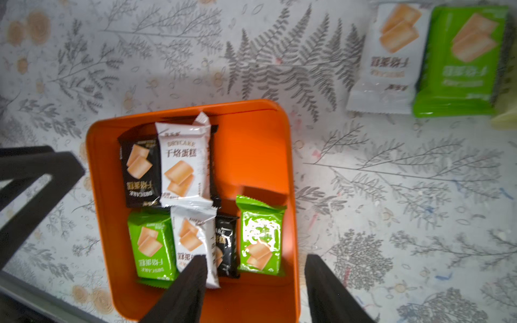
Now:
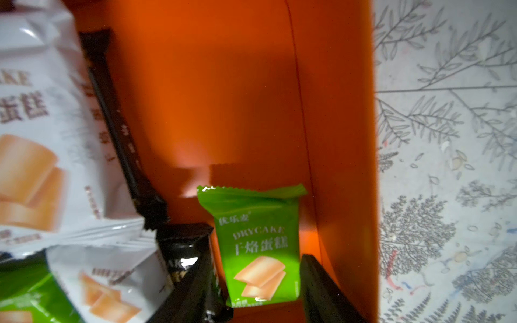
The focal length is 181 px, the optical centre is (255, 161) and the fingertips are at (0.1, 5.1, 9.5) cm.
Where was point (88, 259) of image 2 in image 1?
[188, 214]
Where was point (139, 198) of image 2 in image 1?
[211, 194]
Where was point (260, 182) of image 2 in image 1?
[265, 199]
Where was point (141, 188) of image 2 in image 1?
[213, 190]
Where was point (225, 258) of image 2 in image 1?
[242, 236]
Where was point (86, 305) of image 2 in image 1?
[179, 236]
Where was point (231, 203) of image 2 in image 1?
[250, 206]
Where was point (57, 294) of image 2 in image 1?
[169, 228]
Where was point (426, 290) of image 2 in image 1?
[375, 309]
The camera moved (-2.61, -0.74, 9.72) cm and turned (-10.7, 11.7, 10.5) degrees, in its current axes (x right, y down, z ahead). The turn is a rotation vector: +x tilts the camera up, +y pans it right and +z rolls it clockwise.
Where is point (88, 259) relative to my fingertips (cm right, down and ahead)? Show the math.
Match in image 1: (188, 214)
Lens distortion: small
Corrected for the turn = (188, 214) rotated by (10.7, -11.7, -10.5) degrees = (155, 197)
Parallax in x = 155 - 88 = 67 px
Pixels from centre = 155 - 255 = -100 px
Depth = (focal length * move right - pixels from centre * move ahead) / parallax = (181 * (-2.61) - (-100) * 9.72) / 67 = (-472.41 - (-972)) / 67 = 499.59 / 67 = 7.5 cm
Right of the camera ≈ -6.9 cm
Down from the camera ≈ 3.8 cm
Offset = (right, down, depth) - fingertips = (-6.9, 3.8, 7.5) - (0.1, 5.1, 9.5) = (-7.0, -1.3, -2.0) cm
Between the fingers? no
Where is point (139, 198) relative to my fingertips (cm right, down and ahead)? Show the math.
Match in image 1: (211, 194)
Lens distortion: small
Corrected for the turn = (211, 194) rotated by (10.7, -11.7, -10.5) degrees = (175, 172)
Parallax in x = 175 - 139 = 36 px
Pixels from centre = 175 - 255 = -80 px
Depth = (focal length * move right - pixels from centre * move ahead) / parallax = (181 * (-2.61) - (-80) * 9.72) / 36 = (-472.41 - (-777.6)) / 36 = 305.19 / 36 = 8.5 cm
Right of the camera = (x - centre x) * depth / focal length = (139 - 255) * 8.5 / 181 = -5.4 cm
Down from the camera = (y - centre y) * depth / focal length = (198 - 161) * 8.5 / 181 = 1.7 cm
Offset = (right, down, depth) - fingertips = (-5.4, 1.7, 8.5) - (0.1, 5.1, 9.5) = (-5.5, -3.4, -1.0) cm
Between the fingers? no
